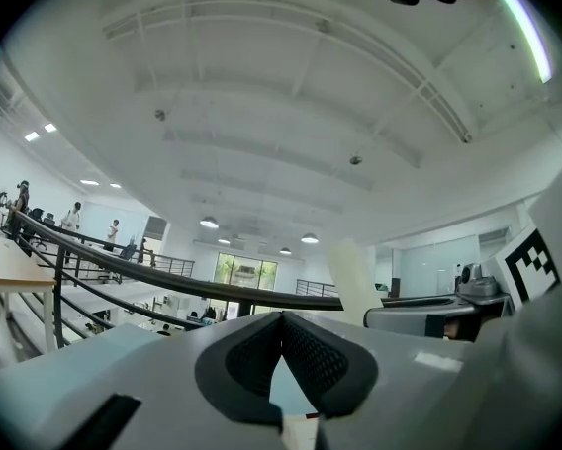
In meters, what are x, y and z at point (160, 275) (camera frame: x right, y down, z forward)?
(-0.612, 0.248, 0.616)

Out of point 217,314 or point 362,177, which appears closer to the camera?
point 362,177

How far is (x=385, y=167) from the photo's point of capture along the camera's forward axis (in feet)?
9.75

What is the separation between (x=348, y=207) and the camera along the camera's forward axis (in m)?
4.79

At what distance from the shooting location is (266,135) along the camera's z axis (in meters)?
2.91

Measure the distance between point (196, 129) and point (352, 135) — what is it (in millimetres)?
3273

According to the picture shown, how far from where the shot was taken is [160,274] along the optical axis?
61.9 centimetres

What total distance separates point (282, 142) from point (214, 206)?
11.713ft

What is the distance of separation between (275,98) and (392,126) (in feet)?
6.85

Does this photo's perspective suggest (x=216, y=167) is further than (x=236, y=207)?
No

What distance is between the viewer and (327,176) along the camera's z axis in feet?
12.17

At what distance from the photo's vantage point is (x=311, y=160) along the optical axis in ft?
11.09

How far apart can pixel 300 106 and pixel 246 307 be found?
289.6cm

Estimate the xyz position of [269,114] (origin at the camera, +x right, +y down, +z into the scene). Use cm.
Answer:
(-21.3, -204.5, 241.9)

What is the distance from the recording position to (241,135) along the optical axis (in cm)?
295.7

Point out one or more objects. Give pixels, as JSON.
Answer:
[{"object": "handset", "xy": [355, 278]}]

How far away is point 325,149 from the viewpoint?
3.00 metres

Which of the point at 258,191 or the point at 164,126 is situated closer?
the point at 164,126
